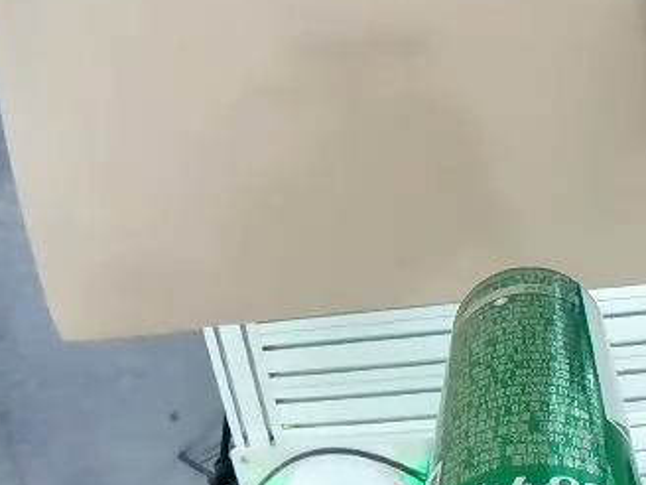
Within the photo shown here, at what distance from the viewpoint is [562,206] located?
46.6cm

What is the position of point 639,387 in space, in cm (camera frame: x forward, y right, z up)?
(63.1, 30.3, -13.6)

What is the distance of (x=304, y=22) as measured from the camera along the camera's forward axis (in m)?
0.48

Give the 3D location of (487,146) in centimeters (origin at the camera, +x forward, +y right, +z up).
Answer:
(46.9, 10.9, 6.5)

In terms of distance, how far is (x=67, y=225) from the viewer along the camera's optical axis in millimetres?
569

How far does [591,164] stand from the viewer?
17.85 inches

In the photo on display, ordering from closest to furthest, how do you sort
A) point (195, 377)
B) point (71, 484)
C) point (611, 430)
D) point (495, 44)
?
point (611, 430)
point (495, 44)
point (195, 377)
point (71, 484)

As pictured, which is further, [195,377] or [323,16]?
[195,377]

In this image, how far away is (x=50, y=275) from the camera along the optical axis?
587mm

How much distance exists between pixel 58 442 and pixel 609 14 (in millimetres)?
1770

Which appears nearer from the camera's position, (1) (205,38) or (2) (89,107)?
(1) (205,38)

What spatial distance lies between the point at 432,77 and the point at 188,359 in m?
1.27

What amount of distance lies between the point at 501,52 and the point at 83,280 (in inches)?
14.75

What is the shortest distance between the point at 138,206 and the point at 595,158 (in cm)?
33.9

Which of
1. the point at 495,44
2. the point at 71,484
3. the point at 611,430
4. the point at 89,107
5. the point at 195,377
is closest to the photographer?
the point at 611,430

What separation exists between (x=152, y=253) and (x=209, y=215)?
6.1 cm

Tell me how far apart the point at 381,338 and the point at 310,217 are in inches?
8.19

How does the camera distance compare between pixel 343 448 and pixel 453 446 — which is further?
pixel 343 448

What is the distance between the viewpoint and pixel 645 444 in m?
0.64

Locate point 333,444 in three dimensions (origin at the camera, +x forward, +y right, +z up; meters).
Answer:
(0.722, 0.009, -0.208)

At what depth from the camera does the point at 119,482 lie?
177.3 centimetres

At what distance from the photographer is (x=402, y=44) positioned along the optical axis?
466 millimetres

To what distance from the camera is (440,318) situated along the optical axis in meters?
0.66
